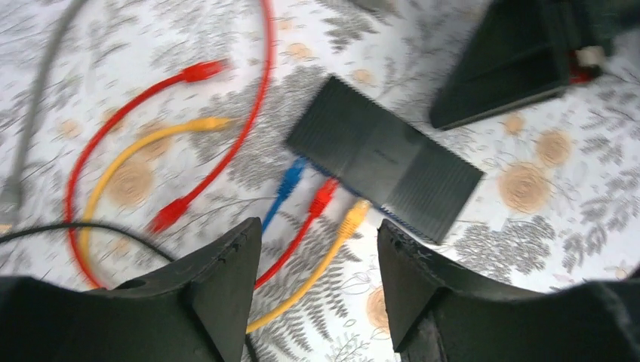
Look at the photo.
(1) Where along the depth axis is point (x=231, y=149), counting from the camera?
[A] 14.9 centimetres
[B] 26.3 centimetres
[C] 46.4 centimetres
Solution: B
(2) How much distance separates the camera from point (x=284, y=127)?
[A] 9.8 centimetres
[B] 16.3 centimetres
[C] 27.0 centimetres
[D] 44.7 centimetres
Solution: C
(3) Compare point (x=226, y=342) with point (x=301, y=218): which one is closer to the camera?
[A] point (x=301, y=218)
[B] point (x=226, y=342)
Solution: B
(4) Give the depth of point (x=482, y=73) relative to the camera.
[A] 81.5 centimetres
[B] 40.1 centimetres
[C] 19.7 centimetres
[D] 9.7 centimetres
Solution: C
